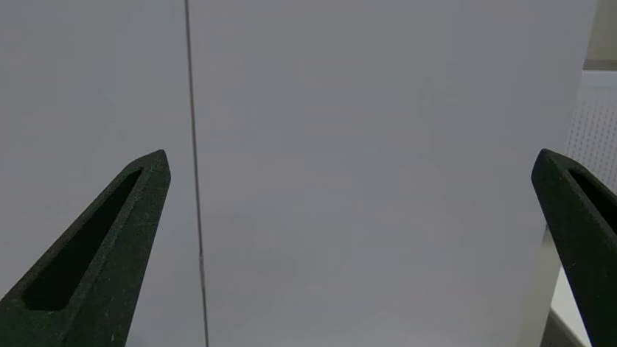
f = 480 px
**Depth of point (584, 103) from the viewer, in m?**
1.249 meters

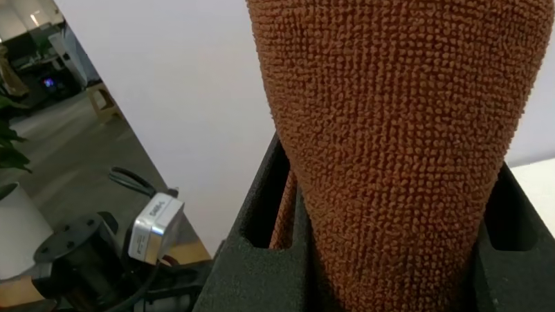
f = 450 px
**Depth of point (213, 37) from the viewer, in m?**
0.580 meters

